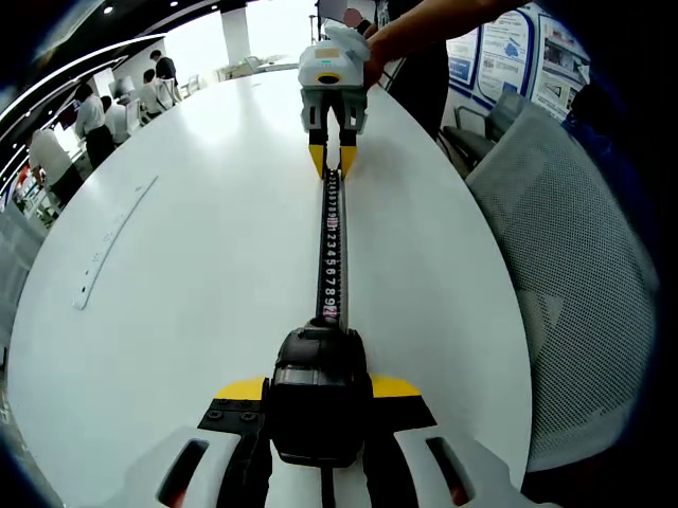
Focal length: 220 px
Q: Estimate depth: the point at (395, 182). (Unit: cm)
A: about 28.5 cm
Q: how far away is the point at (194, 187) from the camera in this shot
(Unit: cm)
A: about 29.9 cm
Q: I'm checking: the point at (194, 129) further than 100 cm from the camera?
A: no
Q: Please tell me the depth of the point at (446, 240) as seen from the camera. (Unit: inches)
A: about 9.0 in
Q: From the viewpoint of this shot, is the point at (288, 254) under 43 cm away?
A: yes
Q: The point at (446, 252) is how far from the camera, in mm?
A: about 220 mm
